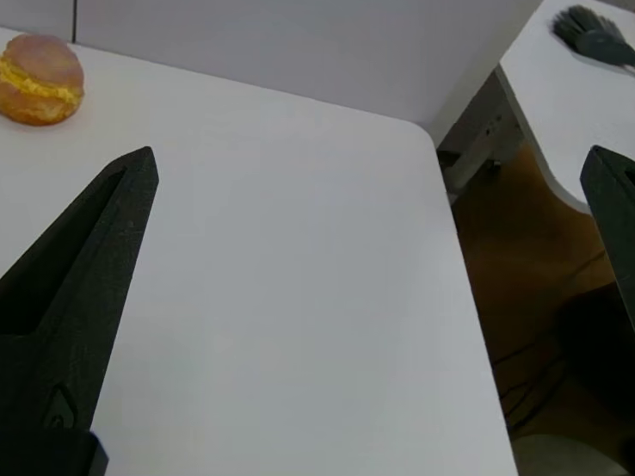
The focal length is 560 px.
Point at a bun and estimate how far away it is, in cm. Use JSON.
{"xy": [33, 78], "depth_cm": 44.9}
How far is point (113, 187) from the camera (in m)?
0.102
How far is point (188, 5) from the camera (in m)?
0.522
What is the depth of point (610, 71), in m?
0.911
